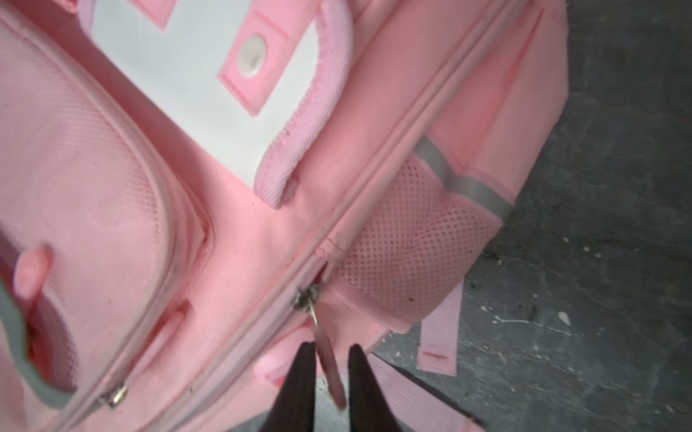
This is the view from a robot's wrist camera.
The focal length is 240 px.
### Rotating the picture 90 degrees counterclockwise, which would sit farther left, the strap seen at (x=436, y=347) or the grey reflective strip seen at (x=462, y=185)?
the grey reflective strip

### Drag the grey reflective strip seen at (x=462, y=185) horizontally toward the nearest side edge of the frame. Which of its sides is at the back, left or right?
left

### Reading the photo row by row from the top, which of the grey reflective strip seen at (x=462, y=185) or the strap seen at (x=436, y=347) would you reach first?
the grey reflective strip

